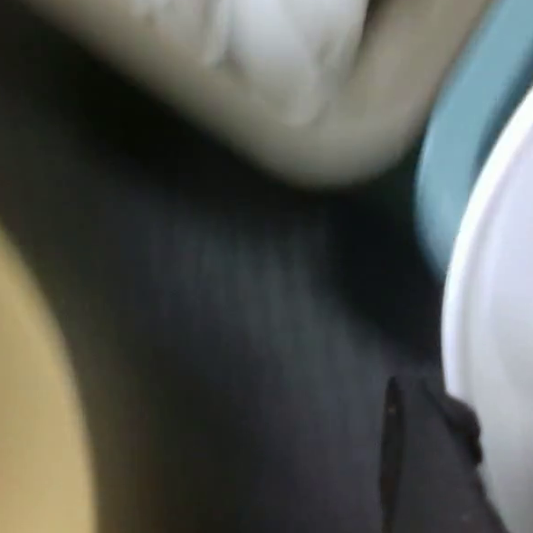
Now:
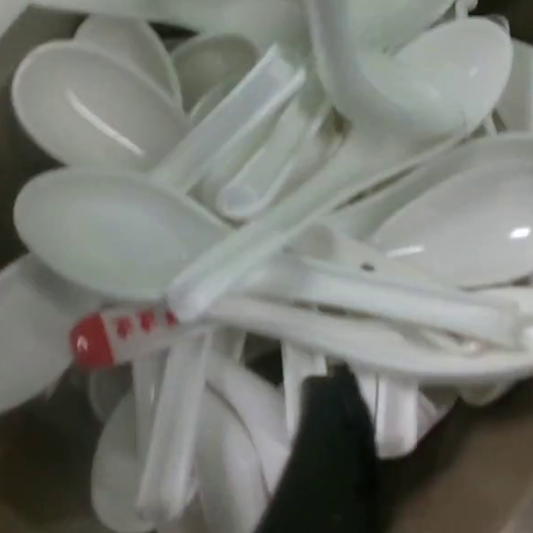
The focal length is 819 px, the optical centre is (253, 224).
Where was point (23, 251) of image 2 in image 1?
out of view
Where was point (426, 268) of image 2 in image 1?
out of view
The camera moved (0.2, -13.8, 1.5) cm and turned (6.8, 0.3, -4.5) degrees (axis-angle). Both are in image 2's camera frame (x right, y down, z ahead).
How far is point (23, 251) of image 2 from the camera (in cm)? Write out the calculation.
Same point in image 1: out of view, so can't triangulate
Depth by eye ~ 30.9 cm
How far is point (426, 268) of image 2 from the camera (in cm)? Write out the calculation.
Same point in image 1: out of view, so can't triangulate
Depth by eye ~ 26.2 cm
